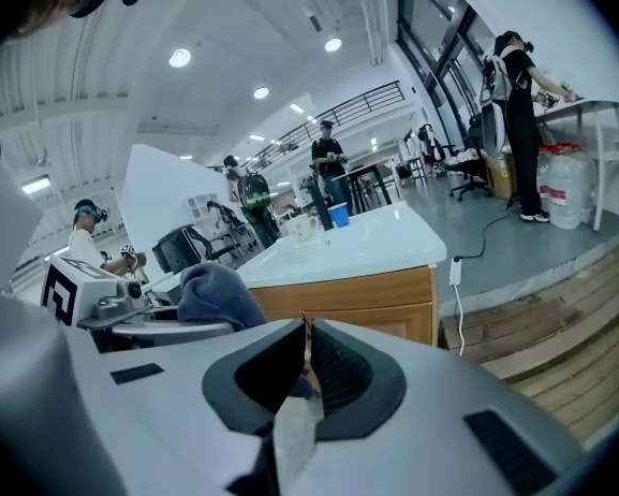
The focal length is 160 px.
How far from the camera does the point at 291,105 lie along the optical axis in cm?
452.2

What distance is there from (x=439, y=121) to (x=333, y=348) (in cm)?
522.7

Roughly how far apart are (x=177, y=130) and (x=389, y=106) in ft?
21.581

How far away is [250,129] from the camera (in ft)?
15.500

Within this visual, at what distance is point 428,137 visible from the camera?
3218 mm

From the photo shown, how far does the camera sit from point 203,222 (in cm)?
354.4

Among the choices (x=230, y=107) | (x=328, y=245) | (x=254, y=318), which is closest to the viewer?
(x=254, y=318)

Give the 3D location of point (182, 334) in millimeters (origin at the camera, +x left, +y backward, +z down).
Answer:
(88, -89, 62)

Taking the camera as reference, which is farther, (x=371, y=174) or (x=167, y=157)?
(x=167, y=157)

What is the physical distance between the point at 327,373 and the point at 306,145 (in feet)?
21.003

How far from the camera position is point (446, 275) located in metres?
0.713

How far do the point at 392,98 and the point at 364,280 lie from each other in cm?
623.7

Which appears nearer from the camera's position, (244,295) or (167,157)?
(244,295)

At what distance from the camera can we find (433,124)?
2.916 m

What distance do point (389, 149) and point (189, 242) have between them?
5.931 meters

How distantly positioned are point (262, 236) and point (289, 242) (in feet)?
4.882

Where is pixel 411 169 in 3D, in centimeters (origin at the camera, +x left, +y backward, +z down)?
(-298.6, -398.2, -227.4)

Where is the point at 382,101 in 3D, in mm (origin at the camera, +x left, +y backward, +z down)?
(-2329, -3761, -4595)

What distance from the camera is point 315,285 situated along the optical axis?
31.9 cm

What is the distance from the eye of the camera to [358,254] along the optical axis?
0.304 m

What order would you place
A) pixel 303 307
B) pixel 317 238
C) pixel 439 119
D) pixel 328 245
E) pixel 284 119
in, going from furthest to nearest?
pixel 284 119 → pixel 439 119 → pixel 317 238 → pixel 328 245 → pixel 303 307

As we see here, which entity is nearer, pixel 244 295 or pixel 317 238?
pixel 244 295

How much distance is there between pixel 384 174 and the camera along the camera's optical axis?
2886 mm
